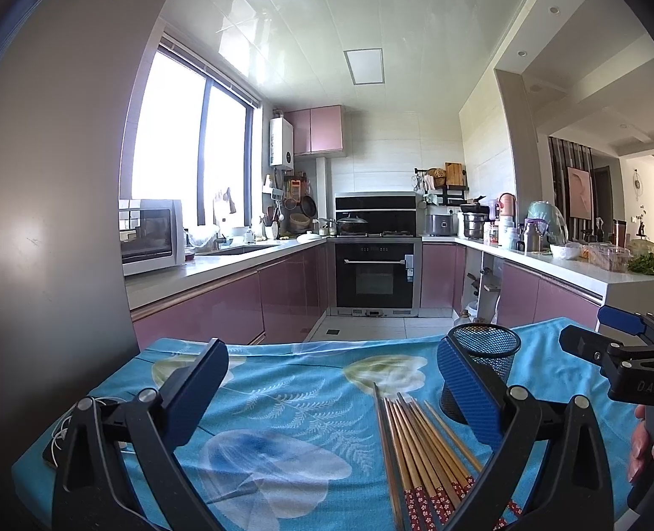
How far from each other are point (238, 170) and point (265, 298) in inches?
62.35

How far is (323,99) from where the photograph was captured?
8.026 ft

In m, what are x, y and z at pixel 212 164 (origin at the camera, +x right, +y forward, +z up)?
(-0.933, 1.852, 0.819)

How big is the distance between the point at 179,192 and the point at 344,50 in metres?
1.628

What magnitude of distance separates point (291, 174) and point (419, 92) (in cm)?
172.1

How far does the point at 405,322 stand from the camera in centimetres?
238.8

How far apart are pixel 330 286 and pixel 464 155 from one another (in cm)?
219.7

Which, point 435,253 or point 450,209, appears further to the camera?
point 450,209

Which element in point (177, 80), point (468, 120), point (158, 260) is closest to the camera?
point (158, 260)

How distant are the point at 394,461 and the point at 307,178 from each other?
10.230ft

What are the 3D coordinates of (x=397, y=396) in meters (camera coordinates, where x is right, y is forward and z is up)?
(0.093, 0.308, -0.176)

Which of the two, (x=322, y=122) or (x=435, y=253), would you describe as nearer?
(x=435, y=253)

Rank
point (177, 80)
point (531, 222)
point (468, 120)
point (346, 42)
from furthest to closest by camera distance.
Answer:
1. point (468, 120)
2. point (346, 42)
3. point (177, 80)
4. point (531, 222)

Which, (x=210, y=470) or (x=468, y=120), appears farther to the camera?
(x=468, y=120)

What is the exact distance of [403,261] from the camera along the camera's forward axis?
241.9 centimetres

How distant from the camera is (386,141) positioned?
2.782 meters

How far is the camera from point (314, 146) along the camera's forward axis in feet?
8.940

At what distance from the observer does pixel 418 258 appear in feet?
7.795

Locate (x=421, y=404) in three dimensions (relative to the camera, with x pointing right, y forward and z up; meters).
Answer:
(0.121, 0.285, -0.179)

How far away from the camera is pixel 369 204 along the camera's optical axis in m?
2.854

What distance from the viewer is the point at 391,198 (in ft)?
9.153

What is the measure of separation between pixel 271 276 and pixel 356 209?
1.766m

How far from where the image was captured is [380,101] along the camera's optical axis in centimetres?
243.5
